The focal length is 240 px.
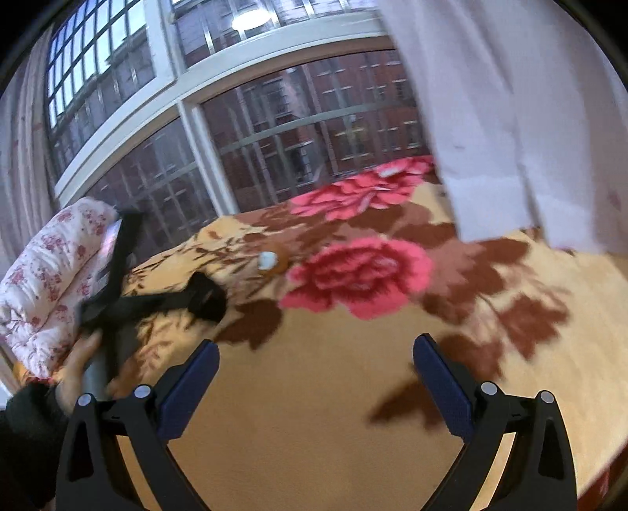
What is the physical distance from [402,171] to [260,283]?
444mm

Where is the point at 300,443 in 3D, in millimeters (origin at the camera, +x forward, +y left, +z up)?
(144, 12, -124)

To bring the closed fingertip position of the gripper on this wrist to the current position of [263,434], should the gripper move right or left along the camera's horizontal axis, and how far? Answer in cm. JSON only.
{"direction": "left", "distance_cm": 4.3}

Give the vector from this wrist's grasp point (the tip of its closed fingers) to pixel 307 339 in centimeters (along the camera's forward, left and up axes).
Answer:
(13.0, 1.1, -3.7)

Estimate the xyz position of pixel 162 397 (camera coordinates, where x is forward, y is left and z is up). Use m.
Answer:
(0.063, 0.054, -0.044)

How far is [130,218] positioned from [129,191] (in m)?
0.87

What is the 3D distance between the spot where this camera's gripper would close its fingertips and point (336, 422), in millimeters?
79

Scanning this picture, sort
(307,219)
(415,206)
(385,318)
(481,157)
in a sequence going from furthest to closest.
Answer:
(307,219) → (415,206) → (481,157) → (385,318)

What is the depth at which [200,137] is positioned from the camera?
20.66 inches

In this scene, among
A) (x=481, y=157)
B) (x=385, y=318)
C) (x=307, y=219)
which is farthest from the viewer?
(x=307, y=219)

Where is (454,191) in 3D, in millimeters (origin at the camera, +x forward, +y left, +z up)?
(310, -211, 124)

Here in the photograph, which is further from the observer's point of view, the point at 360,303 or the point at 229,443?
the point at 360,303

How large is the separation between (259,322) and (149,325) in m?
0.24

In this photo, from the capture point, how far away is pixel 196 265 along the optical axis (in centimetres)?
50.9

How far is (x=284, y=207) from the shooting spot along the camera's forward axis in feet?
2.07

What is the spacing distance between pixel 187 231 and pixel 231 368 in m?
0.76

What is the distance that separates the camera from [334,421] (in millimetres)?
154

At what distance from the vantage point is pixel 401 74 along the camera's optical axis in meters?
0.51

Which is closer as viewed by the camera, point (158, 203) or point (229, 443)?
point (229, 443)

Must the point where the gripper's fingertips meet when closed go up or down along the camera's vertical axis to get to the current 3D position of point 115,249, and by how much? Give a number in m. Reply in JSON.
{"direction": "up", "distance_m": 0.056}

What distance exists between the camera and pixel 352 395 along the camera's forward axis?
17.2 centimetres

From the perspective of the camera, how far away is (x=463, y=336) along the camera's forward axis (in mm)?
183

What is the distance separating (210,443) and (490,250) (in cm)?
39.9

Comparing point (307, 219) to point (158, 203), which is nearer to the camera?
point (307, 219)

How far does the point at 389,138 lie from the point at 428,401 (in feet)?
2.35

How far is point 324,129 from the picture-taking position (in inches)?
24.81

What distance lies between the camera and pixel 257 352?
0.27 meters
